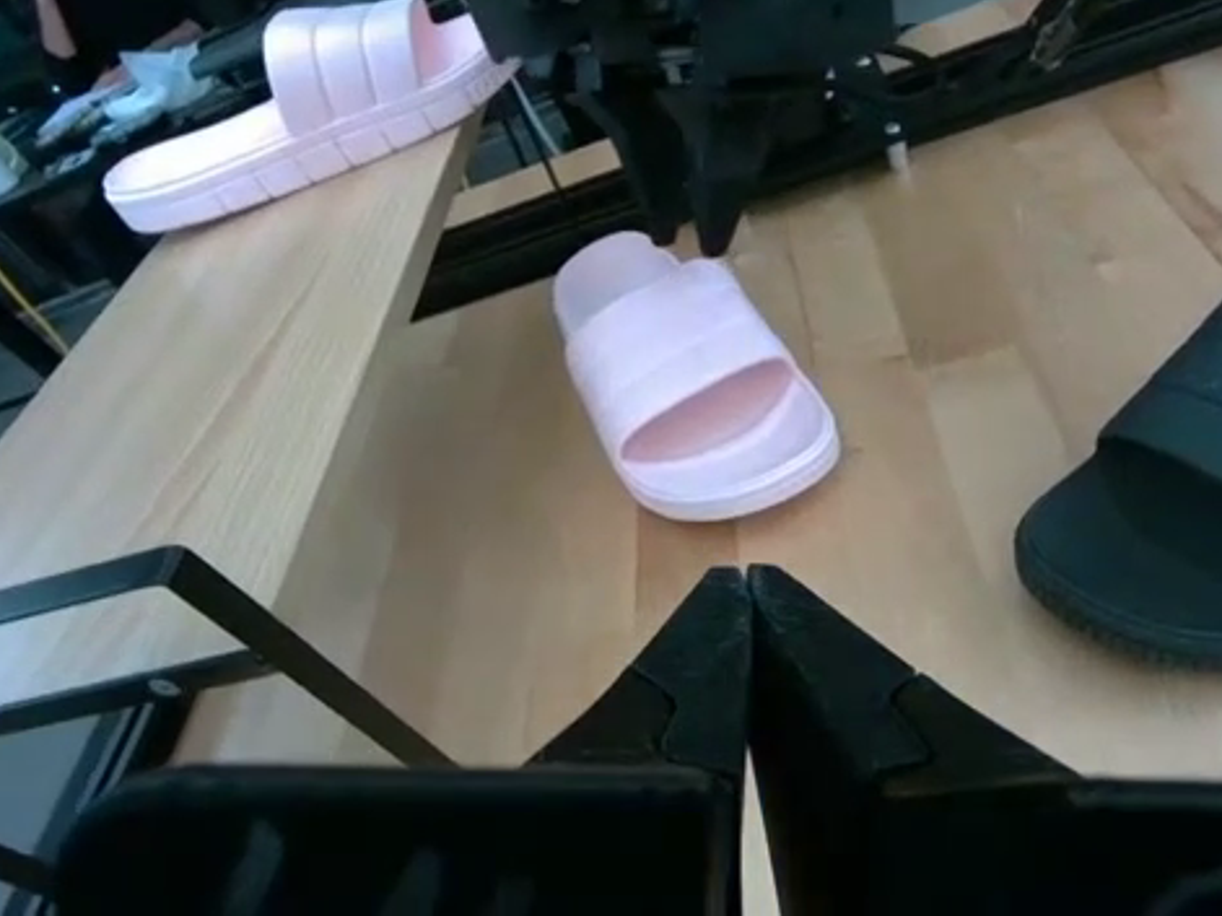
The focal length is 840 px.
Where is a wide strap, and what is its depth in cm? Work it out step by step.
Location: (681, 333)
Endpoints: (581, 399), (751, 304)
Apparent span = sqrt((751 - 581)^2 + (399 - 304)^2) = 195 px
Actual span: about 9.2 cm
Distance from the camera = focal length * actual span / apparent span = 840 * 9.2 / 195 = 39.6 cm
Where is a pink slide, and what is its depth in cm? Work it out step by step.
Location: (709, 413)
Endpoints: (597, 430), (766, 324)
Apparent span = sqrt((766 - 597)^2 + (430 - 324)^2) = 199 px
Actual span: about 9.1 cm
Distance from the camera = focal length * actual span / apparent span = 840 * 9.1 / 199 = 38.4 cm
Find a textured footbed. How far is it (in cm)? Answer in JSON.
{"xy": [1161, 561], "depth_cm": 26.7}
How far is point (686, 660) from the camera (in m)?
0.076
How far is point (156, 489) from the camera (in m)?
0.278
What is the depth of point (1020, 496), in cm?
33.2
